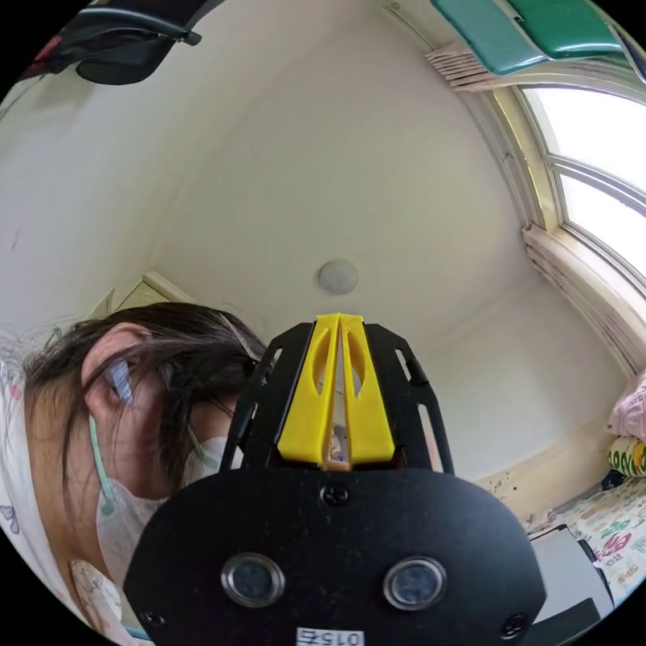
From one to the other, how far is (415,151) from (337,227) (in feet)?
3.54

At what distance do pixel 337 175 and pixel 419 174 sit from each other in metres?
0.77

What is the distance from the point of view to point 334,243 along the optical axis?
7.473 ft

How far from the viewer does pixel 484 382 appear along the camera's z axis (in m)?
2.28

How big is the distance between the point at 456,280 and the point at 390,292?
2.852ft

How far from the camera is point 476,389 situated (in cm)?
232.8

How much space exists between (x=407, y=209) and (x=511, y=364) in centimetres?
215.6

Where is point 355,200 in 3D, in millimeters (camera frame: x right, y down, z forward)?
(298, -1175, 1977)

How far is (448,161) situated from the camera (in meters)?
1.62

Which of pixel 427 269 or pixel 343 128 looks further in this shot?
pixel 427 269

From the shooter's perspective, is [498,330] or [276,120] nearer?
[276,120]

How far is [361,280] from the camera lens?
100.34 inches

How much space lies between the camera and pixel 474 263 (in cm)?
229.0

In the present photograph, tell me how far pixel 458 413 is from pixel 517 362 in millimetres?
954

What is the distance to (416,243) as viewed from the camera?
7.248 feet

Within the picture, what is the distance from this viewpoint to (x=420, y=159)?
64.95 inches

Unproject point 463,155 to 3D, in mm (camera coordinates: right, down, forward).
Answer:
(1308, -1605, 1543)

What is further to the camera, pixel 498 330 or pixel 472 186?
pixel 498 330

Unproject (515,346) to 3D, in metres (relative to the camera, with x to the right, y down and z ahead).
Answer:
(2.336, 0.296, 2.138)

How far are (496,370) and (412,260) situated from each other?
5.589 ft

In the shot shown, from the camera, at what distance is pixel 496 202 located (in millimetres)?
1776
